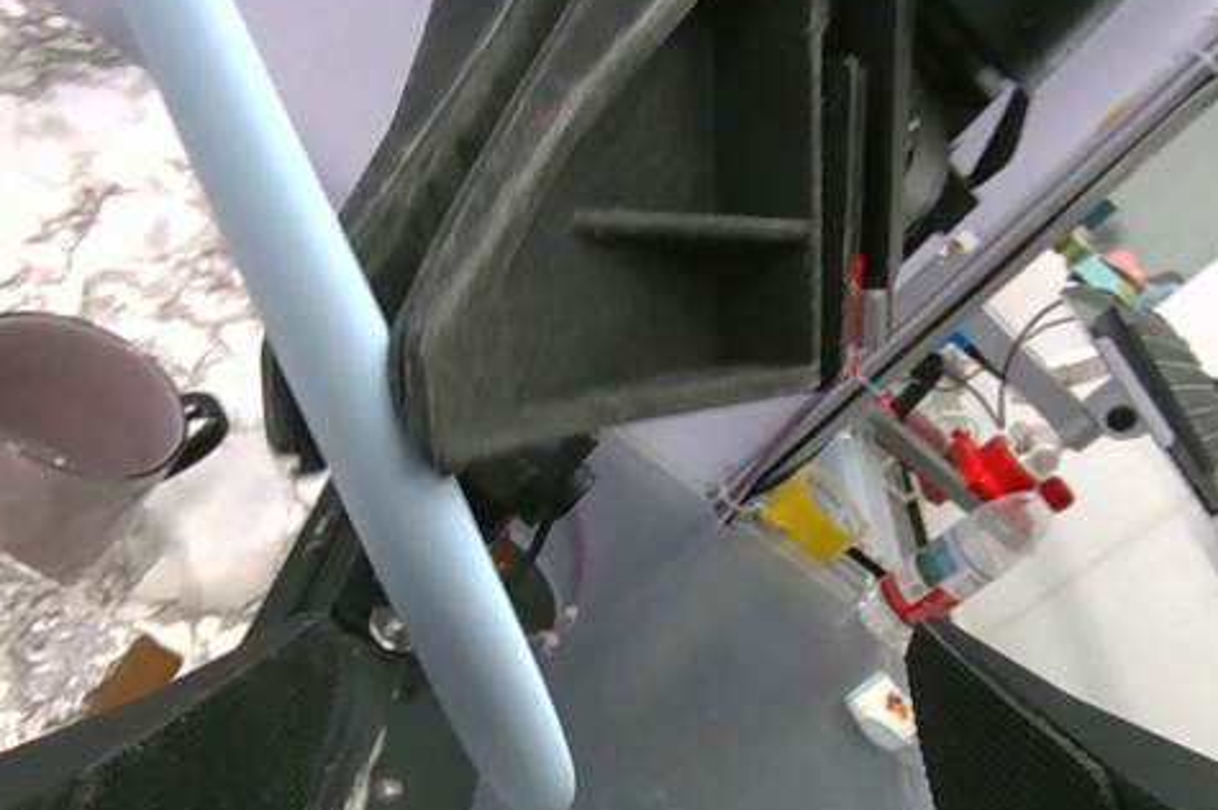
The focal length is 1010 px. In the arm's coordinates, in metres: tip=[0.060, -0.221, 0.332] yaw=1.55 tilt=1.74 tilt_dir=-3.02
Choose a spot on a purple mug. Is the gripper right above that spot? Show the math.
Purple mug: pixel (55, 429)
Spot straight below the gripper: below the image
Offset right in the image ≈ -0.120 m
Offset up in the image ≈ 0.285 m
Image right, in the arm's axes = (cos(yaw), sin(yaw)) = (cos(1.55), sin(1.55)) = (0.021, 1.000)
Image up, in the arm's axes = (-sin(yaw), cos(yaw)) = (-1.000, 0.021)
Move = offset right * image right + offset up * image up = -0.120 * (0.021, 1.000) + 0.285 * (-1.000, 0.021) = (-0.288, -0.114) m
New position = tip + move = (0.060, -0.221) + (-0.288, -0.114) = (-0.228, -0.335) m
Distance to move = sqrt((-0.288)^2 + (-0.114)^2) = 0.310 m
Lined up (within 0.02 m)? 0.310 >= 0.02, so no
